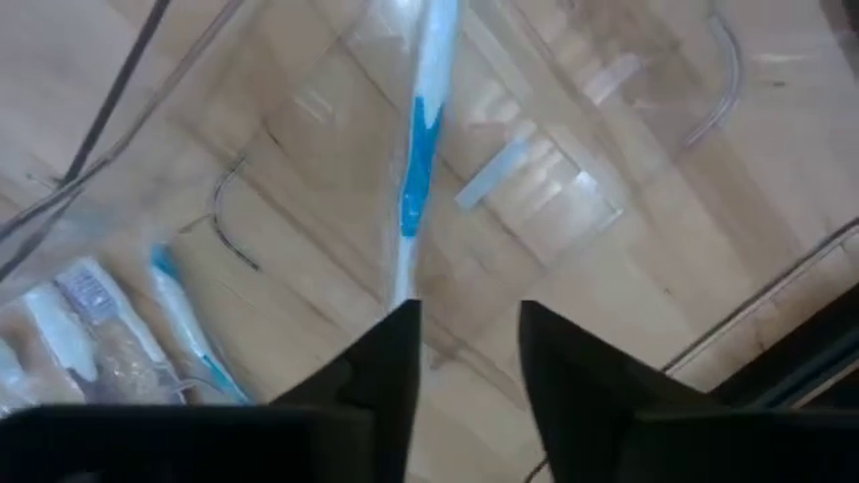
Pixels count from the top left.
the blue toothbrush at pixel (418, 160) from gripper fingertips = 10.2 centimeters.
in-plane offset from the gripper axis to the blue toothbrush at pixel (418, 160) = Left 1.5 centimeters, up 2.3 centimeters.
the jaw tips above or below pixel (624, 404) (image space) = Above.
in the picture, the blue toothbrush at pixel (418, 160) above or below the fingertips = Above.
